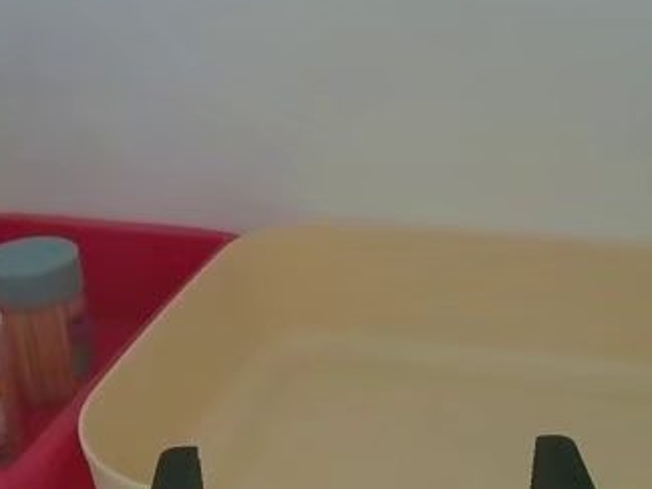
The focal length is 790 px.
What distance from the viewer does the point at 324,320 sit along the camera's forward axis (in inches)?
18.74

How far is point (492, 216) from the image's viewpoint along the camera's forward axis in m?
0.459

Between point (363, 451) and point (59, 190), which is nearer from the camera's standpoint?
point (363, 451)

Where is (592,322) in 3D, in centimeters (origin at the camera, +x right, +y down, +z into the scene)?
(15.3, 4.5, 45.0)

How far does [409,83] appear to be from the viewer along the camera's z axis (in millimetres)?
442

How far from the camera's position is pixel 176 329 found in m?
0.367

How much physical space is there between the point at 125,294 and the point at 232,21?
175 mm

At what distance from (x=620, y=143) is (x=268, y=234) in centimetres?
20.0

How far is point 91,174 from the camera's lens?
0.509 metres

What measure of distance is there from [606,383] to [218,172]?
10.22 inches

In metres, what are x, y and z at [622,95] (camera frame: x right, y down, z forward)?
(0.156, -0.078, 0.417)

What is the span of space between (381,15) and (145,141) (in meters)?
0.165

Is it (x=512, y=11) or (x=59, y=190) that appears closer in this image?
(x=512, y=11)

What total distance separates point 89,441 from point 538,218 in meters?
0.284

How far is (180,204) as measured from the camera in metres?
0.503

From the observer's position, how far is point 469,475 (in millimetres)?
374

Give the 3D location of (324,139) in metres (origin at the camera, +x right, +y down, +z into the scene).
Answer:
(-0.001, -0.061, 0.466)

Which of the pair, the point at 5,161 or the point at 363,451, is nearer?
the point at 363,451

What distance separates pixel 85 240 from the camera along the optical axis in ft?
1.595

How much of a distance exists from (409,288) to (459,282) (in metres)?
0.029

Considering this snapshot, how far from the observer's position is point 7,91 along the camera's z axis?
49.9 cm
